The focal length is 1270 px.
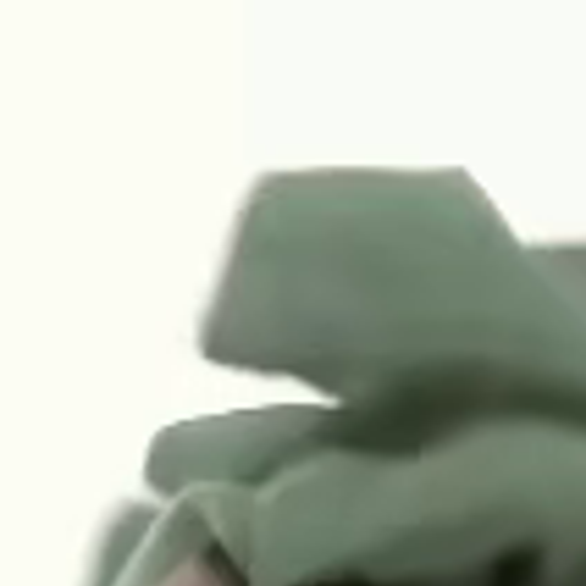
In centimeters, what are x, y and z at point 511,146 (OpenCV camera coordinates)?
(7.7, -5.2, 45.1)

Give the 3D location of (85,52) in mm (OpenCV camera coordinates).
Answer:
(-76, -88, 466)

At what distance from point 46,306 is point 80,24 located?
0.107m

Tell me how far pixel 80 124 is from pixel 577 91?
178 millimetres

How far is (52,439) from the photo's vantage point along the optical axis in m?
0.444

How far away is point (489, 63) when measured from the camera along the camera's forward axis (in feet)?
1.498

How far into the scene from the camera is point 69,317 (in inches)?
17.55

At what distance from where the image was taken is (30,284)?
17.58 inches

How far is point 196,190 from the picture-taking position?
1.489 ft

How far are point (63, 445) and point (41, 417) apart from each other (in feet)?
0.041

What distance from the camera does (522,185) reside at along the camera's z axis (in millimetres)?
448

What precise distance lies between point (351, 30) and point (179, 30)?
2.47 inches

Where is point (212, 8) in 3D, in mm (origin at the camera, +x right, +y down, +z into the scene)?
(-29, -104, 467)

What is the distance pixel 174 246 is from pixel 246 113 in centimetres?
5.5

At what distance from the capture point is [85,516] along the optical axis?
0.439 m

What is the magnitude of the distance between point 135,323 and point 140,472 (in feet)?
0.172

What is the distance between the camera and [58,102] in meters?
0.463

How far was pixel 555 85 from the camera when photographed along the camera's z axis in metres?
0.454
